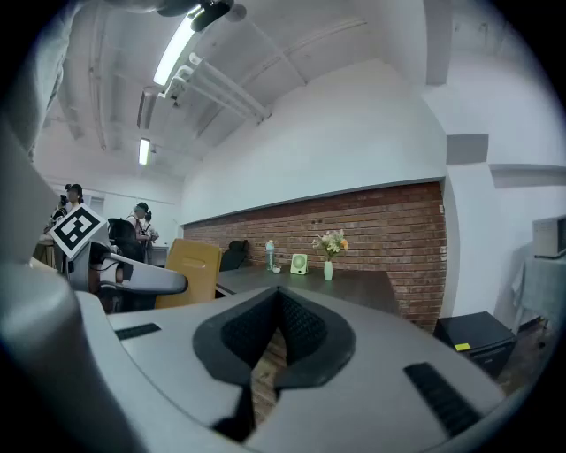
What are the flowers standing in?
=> Vase
Report the depth value at the table at pixel (354,286). Report lengths in m.
=> approx. 0.68 meters
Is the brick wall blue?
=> No, it's reddish-brown.
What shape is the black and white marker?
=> The marker is square.
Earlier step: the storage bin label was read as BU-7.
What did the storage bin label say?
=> The storage bin label said BU-7.
